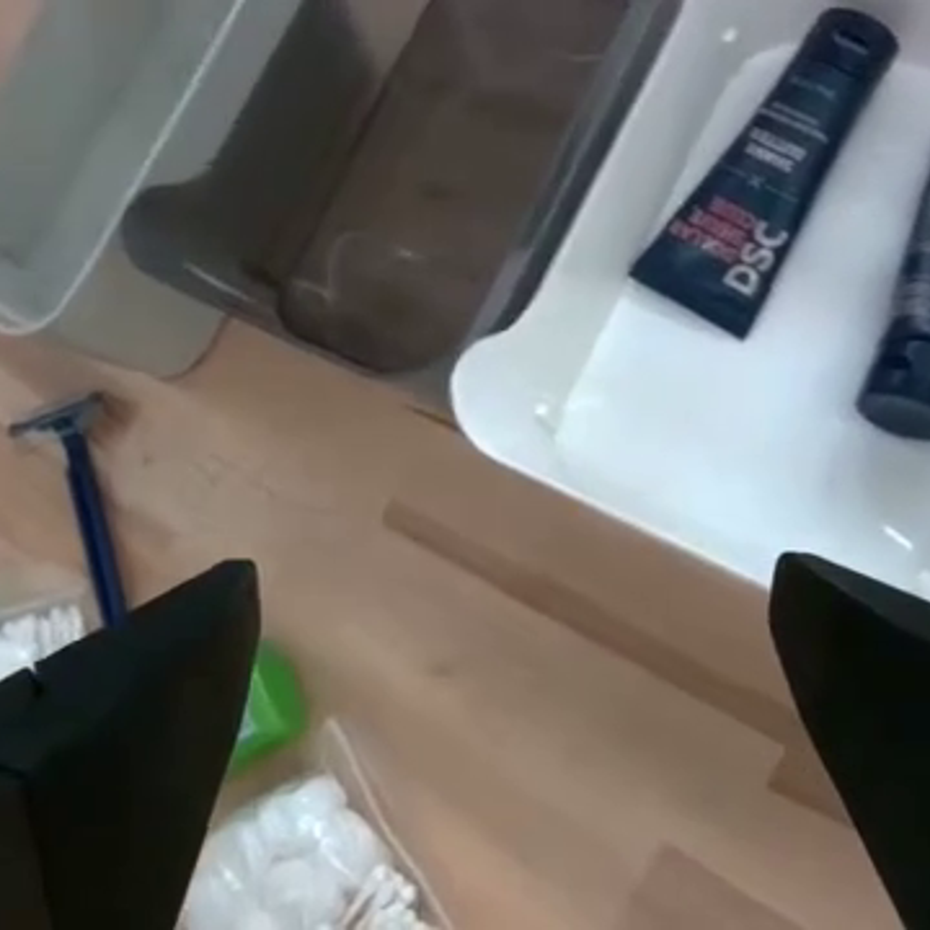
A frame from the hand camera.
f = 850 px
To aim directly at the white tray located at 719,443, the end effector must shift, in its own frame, down.
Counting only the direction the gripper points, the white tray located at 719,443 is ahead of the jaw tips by 16.7 centimetres.
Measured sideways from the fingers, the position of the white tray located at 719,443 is 7.4 centimetres right.
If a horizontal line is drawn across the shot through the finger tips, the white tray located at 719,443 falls above it.
